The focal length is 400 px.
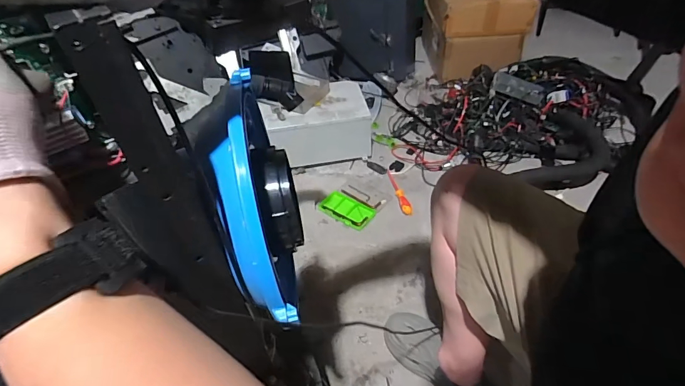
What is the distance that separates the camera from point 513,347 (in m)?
0.676

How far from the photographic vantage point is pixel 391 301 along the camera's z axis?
42.75 inches

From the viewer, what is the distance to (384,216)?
1.335m

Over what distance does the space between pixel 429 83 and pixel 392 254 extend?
105.4cm

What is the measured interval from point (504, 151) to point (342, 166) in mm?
601

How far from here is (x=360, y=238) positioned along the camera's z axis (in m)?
1.274

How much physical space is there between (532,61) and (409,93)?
1.752 ft

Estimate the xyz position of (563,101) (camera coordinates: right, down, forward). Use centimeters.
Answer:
(86.2, -35.5, 155.4)

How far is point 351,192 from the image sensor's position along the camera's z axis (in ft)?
4.704

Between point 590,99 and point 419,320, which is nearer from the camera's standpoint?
point 419,320

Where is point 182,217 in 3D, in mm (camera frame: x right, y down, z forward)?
(-136, 21, 340)

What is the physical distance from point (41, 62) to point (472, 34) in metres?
1.763

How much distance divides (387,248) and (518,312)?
2.147ft

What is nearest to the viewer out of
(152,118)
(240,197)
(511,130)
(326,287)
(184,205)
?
(152,118)

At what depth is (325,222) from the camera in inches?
52.66

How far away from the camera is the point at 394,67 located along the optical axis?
6.608 ft

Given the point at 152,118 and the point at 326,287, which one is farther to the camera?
the point at 326,287

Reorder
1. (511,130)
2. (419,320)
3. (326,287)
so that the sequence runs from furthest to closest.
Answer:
(511,130) > (326,287) > (419,320)

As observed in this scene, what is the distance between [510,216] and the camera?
637 millimetres

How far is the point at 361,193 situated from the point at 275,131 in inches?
14.88

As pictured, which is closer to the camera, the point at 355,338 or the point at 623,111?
the point at 355,338

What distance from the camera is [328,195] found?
1.411 meters

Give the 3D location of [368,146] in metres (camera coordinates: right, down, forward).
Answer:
(0.099, -0.178, 1.527)
